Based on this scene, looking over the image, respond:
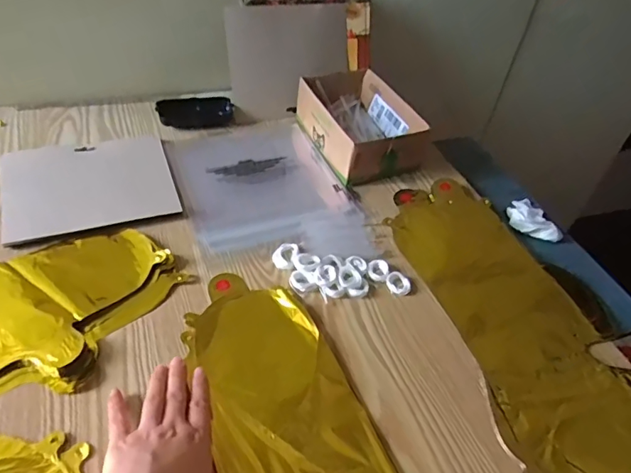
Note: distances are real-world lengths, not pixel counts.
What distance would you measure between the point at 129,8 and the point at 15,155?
0.919ft

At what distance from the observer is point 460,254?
0.60 m

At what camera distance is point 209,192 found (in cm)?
64.7

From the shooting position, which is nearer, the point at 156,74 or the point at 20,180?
the point at 20,180

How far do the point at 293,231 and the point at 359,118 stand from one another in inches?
10.14

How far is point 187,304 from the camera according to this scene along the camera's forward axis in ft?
1.69

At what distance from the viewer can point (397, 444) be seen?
43.1cm

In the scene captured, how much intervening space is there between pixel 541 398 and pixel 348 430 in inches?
7.67

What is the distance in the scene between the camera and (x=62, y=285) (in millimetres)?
510

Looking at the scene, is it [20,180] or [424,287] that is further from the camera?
[20,180]

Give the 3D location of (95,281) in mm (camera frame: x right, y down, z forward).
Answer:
(-231, 47, 518)

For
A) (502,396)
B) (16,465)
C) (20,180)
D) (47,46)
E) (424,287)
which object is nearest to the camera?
(16,465)

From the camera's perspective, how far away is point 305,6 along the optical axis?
751 mm

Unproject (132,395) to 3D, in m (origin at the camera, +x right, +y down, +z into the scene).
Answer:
(-0.164, 0.143, 0.441)

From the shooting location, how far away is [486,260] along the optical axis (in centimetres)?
59.6

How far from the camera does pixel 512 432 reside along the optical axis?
0.45 m

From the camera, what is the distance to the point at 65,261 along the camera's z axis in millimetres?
534

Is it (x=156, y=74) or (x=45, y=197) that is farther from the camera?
(x=156, y=74)

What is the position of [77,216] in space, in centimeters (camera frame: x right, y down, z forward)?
(-28.2, -2.3, 58.4)

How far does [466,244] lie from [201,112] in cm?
44.7

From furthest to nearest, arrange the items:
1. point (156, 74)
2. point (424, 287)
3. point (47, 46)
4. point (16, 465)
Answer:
point (156, 74)
point (47, 46)
point (424, 287)
point (16, 465)

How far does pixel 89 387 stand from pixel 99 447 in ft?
0.19

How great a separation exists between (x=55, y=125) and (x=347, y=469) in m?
0.62
